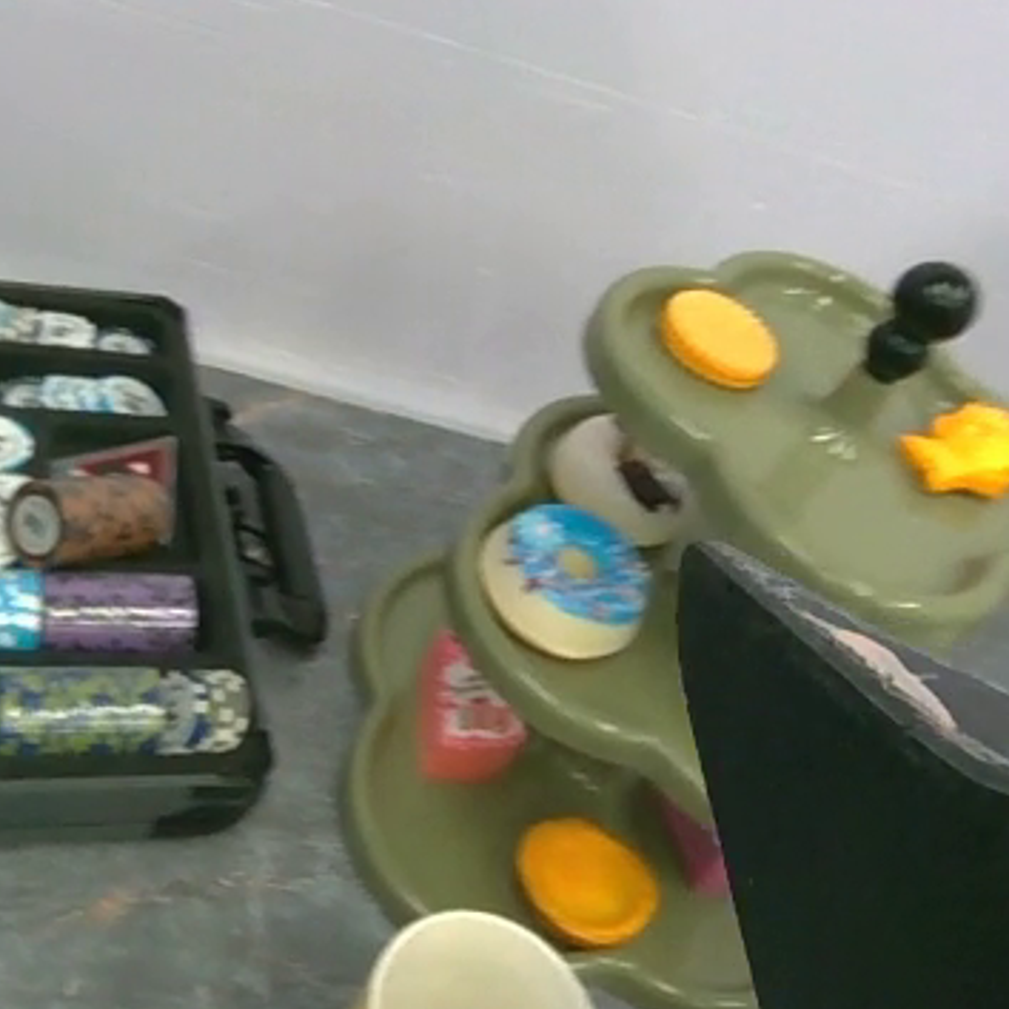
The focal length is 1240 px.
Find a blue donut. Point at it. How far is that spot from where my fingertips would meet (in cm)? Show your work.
Where the fingertips would meet: at (316, 578), depth: about 14.9 cm
Blue donut: at (577, 560), depth: about 50.3 cm
Forward = object depth - fingertip depth = 50.3 - 14.9 = 35.4 cm
Right of the fingertips: about 10.1 cm
Down from the fingertips: about 3.7 cm
Total distance = sqrt(forward^2 + right^2 + down^2) = sqrt(35.4^2 + 10.1^2 + 3.7^2) = 37.0 cm
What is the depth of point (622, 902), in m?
0.542
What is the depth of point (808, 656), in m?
0.108
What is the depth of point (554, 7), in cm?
66.5
